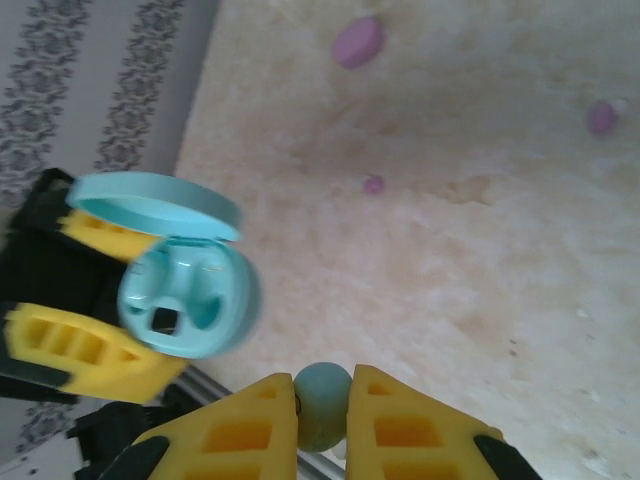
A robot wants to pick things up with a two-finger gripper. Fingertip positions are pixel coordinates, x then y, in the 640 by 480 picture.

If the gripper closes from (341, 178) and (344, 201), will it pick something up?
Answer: No

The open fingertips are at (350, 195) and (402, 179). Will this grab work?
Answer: Yes

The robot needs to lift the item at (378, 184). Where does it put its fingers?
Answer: [[373, 171], [376, 204]]

